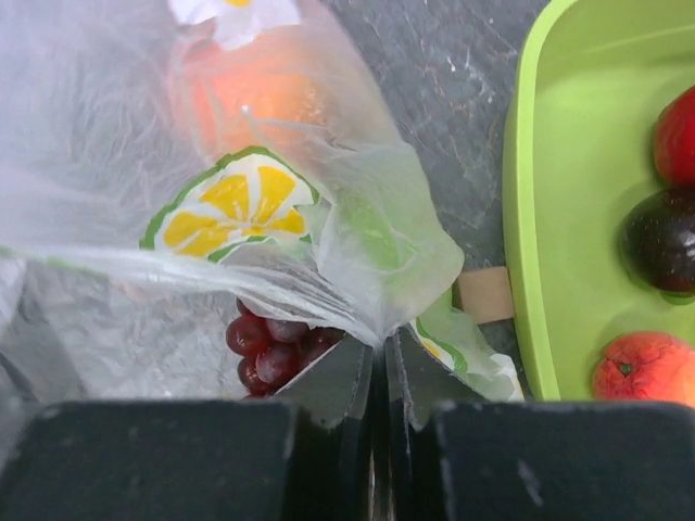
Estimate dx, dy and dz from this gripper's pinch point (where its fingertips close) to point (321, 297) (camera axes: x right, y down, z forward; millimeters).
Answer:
(-18, -7, -17)

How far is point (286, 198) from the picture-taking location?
157 millimetres

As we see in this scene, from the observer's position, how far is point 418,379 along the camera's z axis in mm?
86

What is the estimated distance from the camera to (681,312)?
297mm

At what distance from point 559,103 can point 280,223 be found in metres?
0.235

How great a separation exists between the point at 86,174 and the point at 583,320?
1.017ft

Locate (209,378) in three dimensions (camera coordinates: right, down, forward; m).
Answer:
(-0.080, 0.069, 0.281)

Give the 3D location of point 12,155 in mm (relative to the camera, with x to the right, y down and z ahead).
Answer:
(-180, -57, 267)

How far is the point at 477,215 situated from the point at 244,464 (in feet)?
0.927

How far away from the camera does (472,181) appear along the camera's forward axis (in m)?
0.297

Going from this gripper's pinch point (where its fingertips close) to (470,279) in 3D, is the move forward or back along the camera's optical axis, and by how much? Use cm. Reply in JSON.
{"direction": "forward", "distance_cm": 11.5}

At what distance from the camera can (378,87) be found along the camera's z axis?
296mm

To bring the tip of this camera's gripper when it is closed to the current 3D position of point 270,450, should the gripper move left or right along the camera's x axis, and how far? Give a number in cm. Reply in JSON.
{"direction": "left", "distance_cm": 1.6}

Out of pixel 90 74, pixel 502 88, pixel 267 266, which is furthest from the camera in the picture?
pixel 502 88

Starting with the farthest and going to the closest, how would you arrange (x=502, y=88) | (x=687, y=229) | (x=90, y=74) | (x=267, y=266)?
(x=502, y=88)
(x=90, y=74)
(x=687, y=229)
(x=267, y=266)

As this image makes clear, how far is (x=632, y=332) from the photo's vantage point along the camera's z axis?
27.4cm

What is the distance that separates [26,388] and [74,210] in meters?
0.108

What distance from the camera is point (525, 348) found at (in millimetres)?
236

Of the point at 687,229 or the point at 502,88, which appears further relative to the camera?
the point at 502,88

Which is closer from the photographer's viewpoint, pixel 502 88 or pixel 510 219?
pixel 510 219

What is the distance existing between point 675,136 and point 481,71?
124mm

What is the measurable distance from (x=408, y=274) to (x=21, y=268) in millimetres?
248

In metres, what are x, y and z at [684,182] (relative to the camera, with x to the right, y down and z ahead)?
(0.203, -0.047, 0.264)

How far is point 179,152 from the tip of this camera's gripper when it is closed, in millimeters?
173

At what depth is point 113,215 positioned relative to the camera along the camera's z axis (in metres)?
0.260

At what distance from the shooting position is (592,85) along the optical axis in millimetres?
298
